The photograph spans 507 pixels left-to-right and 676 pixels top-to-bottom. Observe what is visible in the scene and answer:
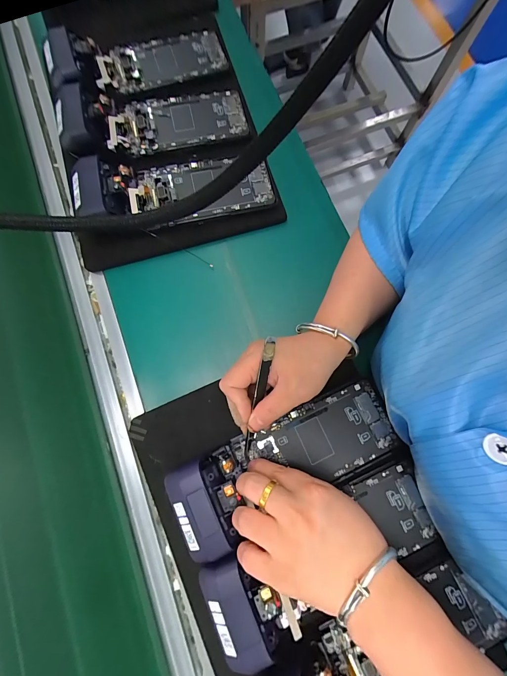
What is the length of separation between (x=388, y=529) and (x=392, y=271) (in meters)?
0.250

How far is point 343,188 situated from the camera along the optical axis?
1.251m

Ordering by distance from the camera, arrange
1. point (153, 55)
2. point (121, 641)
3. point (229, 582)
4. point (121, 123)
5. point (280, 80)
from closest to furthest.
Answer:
point (229, 582) < point (121, 641) < point (121, 123) < point (153, 55) < point (280, 80)

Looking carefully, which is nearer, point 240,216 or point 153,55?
point 240,216

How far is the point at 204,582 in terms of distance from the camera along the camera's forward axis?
0.251 metres

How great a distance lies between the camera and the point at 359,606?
0.646 ft

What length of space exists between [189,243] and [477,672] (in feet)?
1.384

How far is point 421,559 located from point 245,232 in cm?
39.0

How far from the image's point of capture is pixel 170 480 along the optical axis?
271 mm

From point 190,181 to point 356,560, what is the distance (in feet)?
1.365

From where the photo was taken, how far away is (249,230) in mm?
372

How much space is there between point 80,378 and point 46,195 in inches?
10.05

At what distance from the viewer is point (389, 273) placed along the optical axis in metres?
0.286

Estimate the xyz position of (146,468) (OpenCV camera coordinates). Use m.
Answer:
(-0.110, 0.134, 0.306)

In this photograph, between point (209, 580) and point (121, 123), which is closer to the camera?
point (209, 580)

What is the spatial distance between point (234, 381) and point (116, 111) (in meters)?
0.388

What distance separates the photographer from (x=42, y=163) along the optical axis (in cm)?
40.4

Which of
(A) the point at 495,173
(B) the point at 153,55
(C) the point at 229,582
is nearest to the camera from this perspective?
(A) the point at 495,173

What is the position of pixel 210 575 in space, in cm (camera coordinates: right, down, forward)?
(-3.6, 19.9, 25.0)

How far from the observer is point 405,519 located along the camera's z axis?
0.287 m

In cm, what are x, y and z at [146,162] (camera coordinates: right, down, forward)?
(-13.6, -22.3, 37.8)

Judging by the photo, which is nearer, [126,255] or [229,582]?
[229,582]

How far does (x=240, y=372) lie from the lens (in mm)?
260
